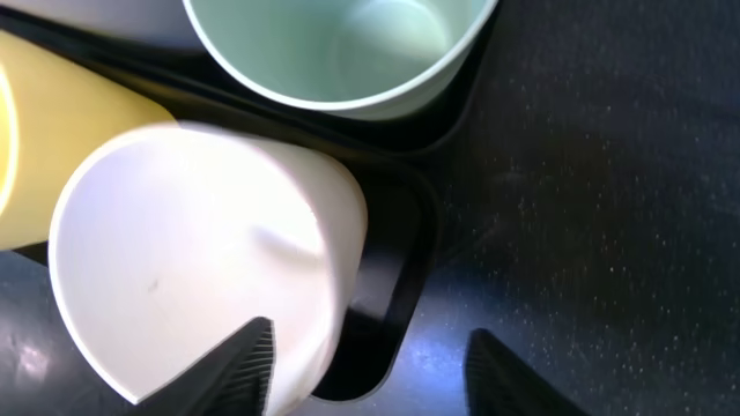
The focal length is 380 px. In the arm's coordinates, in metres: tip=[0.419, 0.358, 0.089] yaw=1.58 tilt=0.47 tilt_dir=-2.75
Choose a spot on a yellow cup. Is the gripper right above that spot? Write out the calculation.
Yellow cup: pixel (67, 110)
Going straight down, the gripper lands at: (399, 271)
Gap right in the picture ~ -0.091 m
Gap up in the picture ~ 0.057 m
Picture right, in the arm's axes = (cos(yaw), sin(yaw)) = (cos(1.58), sin(1.58)) = (-0.009, 1.000)
Picture up, in the arm's axes = (-sin(yaw), cos(yaw)) = (-1.000, -0.009)
Move = gap right * picture right + gap up * picture up = -0.091 * (-0.009, 1.000) + 0.057 * (-1.000, -0.009) = (-0.056, -0.092) m
Goal = tip + move = (0.419, 0.358) + (-0.056, -0.092) = (0.363, 0.266) m
Distance to move = sqrt((-0.056)**2 + (-0.092)**2) = 0.108 m
Lined up (within 0.02 m)? 0.108 >= 0.02, so no
